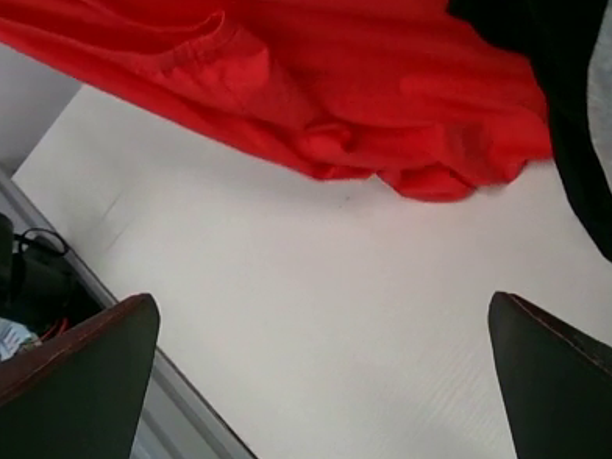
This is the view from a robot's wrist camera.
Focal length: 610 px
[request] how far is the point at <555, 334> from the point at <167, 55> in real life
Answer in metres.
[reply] 0.302
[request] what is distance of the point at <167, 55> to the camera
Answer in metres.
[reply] 0.357
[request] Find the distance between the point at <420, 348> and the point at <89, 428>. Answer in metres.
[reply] 0.336
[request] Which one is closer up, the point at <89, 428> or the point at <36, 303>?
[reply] point at <89, 428>
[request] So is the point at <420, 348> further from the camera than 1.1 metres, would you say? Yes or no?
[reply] no
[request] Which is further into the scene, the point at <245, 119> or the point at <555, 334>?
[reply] point at <245, 119>
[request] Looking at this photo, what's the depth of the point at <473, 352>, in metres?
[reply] 0.401
